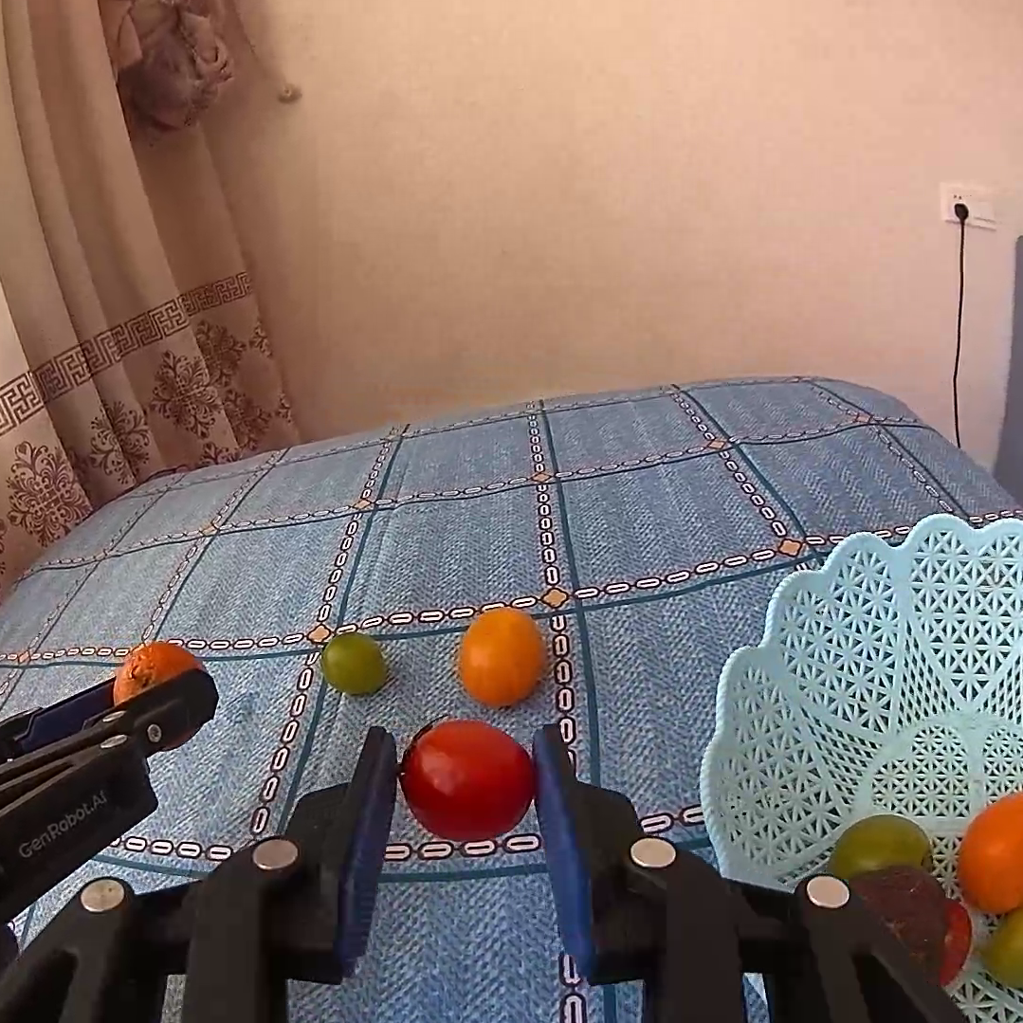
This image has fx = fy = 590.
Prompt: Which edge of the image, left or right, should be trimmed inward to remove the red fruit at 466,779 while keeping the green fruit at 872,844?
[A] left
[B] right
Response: [A]

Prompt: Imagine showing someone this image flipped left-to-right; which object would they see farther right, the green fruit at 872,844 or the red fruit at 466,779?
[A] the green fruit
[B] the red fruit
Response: [B]

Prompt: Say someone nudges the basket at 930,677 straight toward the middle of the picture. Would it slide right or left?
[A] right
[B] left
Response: [B]

